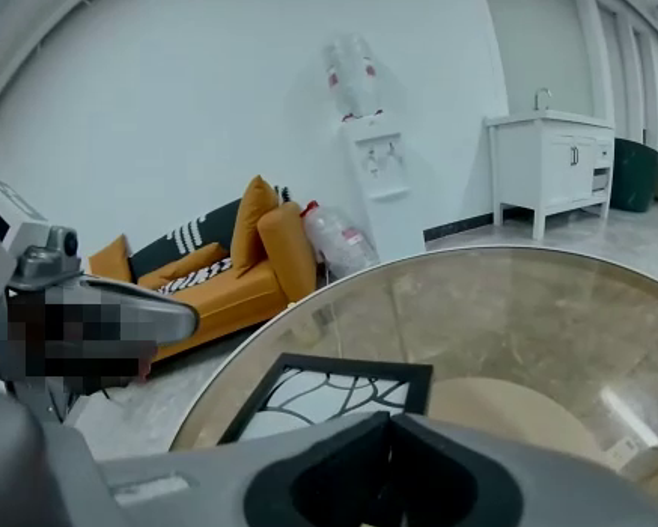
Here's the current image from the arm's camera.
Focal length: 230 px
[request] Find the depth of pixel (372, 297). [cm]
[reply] around 35.3 centimetres
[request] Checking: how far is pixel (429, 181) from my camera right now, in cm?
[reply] around 142.8 centimetres
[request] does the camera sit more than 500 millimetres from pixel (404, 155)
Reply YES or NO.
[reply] YES
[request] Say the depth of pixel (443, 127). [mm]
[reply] around 1293 millimetres
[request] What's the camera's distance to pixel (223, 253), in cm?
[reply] around 132.7 centimetres
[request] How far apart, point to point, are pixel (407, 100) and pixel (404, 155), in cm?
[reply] around 47.3 centimetres
